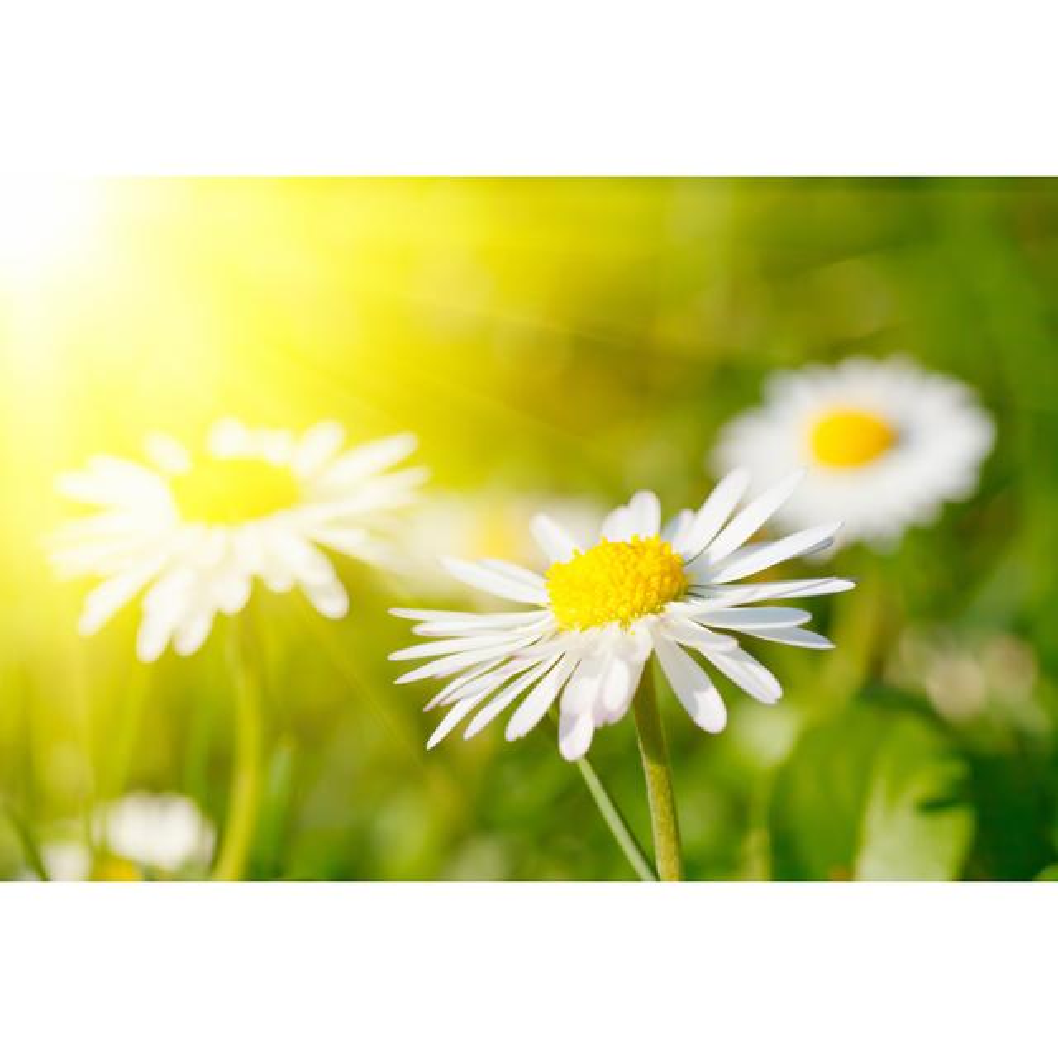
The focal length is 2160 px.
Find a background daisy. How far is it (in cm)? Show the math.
Position in the image: (228, 524)
Endpoints: (57, 567), (424, 475)
Span in the image = √((424 - 57)² + (567 - 475)²) = 378 px
True span ≈ 2.5 cm
Depth = focal length · true span / span in the image = 2160 · 2.5 / 378 = 14.3 cm
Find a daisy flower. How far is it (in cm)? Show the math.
Position in the image: (620, 619)
Endpoints: (399, 681), (832, 539)
Span in the image = √((832 - 399)² + (681 - 539)²) = 456 px
True span ≈ 2.5 cm
Depth = focal length · true span / span in the image = 2160 · 2.5 / 456 = 11.8 cm
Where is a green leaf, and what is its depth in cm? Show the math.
Position in the image: (872, 802)
Endpoints: (769, 815), (964, 789)
Span in the image = √((964 - 769)² + (815 - 789)²) = 197 px
True span ≈ 1.2 cm
Depth = focal length · true span / span in the image = 2160 · 1.2 / 197 = 13.2 cm
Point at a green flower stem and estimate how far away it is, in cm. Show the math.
Position in the image: (243, 764)
Endpoints: (237, 880), (247, 629)
Span in the image = √((247 - 237)² + (880 - 629)²) = 251 px
True span ≈ 1.6 cm
Depth = focal length · true span / span in the image = 2160 · 1.6 / 251 = 13.8 cm
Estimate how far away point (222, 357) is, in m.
0.183
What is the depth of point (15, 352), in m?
0.172
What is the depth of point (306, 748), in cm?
15.9
